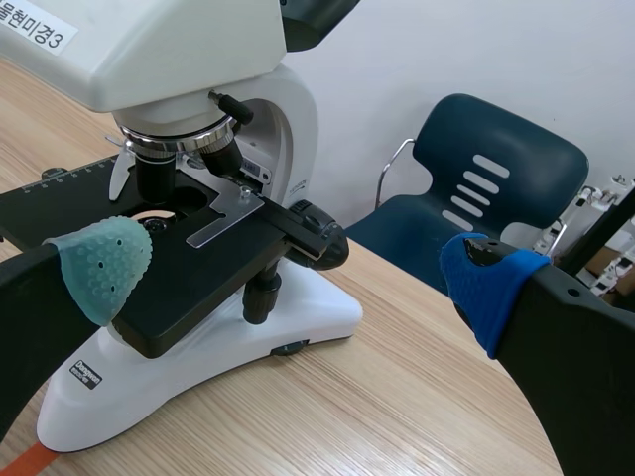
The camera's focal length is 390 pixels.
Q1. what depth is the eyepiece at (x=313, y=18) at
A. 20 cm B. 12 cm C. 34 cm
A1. A

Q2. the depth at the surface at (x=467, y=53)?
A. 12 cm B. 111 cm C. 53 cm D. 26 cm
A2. B

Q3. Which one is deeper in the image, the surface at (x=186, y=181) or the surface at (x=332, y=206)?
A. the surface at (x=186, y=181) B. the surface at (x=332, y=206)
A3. B

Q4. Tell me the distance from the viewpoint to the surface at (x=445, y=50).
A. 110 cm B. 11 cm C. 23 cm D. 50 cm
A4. A

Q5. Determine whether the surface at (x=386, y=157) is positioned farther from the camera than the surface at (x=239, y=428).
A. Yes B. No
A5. A

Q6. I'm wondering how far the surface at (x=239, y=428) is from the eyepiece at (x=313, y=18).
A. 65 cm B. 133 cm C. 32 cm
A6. C

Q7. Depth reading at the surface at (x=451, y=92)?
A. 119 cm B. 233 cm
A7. A

